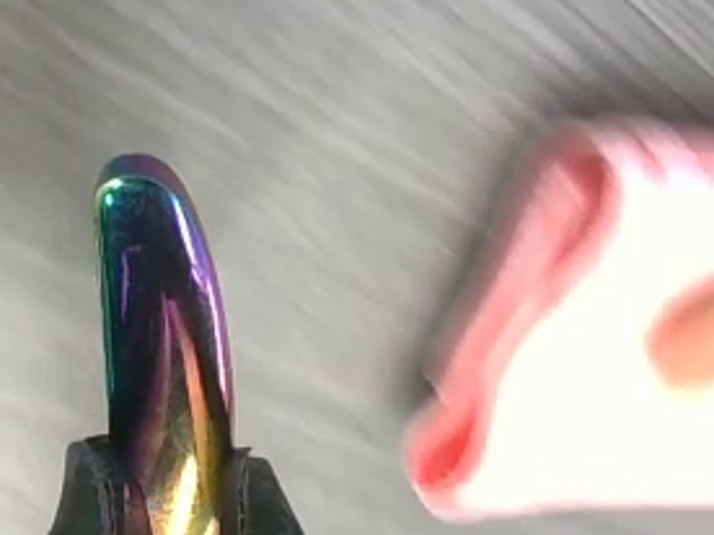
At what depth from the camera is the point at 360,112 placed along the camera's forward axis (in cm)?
17.0

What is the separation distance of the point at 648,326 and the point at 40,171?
0.357 feet

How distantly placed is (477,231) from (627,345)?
0.034m

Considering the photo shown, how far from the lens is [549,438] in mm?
205

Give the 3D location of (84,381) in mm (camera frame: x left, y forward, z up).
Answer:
(51, 185, -21)

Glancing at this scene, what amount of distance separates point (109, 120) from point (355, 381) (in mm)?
78

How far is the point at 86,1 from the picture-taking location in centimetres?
14.4

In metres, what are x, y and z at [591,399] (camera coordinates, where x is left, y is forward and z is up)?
(-0.044, 0.202, -0.026)

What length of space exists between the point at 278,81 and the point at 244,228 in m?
0.028

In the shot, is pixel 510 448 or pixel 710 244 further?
pixel 510 448

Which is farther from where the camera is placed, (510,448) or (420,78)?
(510,448)

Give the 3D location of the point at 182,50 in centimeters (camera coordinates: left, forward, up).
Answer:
(2.6, 15.3, 3.3)

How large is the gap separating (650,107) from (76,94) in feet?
0.326

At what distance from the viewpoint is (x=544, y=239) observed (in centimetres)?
18.0

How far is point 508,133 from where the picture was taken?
18.1 centimetres

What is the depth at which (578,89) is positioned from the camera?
0.181 m

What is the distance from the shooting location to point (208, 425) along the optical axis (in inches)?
5.26

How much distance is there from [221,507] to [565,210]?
8.3 centimetres

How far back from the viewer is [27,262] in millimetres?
166

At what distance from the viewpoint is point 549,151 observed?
184 millimetres
